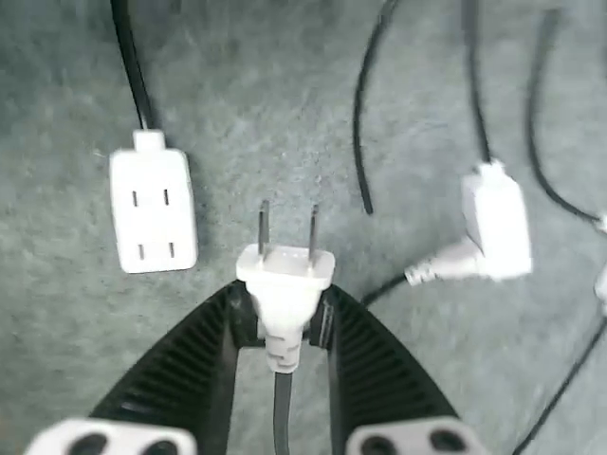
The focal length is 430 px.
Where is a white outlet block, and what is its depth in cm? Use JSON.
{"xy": [153, 210], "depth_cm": 17.0}
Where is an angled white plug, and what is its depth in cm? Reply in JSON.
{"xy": [453, 262], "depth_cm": 21.8}
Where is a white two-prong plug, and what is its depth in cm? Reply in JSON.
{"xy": [285, 273], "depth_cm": 12.6}
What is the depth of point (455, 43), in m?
0.19
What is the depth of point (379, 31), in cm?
18.2
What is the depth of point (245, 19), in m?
0.17
